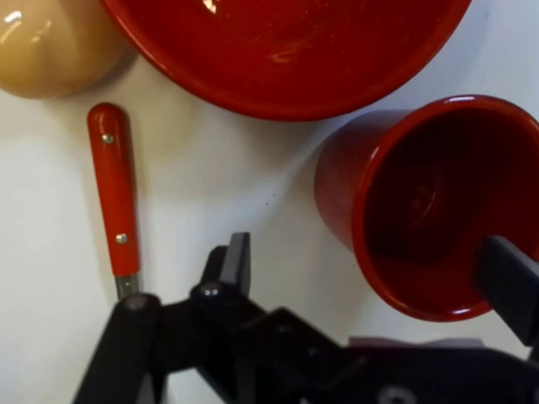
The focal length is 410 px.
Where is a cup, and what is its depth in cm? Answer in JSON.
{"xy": [438, 174], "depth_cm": 23.3}
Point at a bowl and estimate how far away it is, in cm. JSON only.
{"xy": [291, 59], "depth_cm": 21.1}
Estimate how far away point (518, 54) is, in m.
0.242
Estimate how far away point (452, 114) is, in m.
0.167
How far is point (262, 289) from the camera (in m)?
0.244
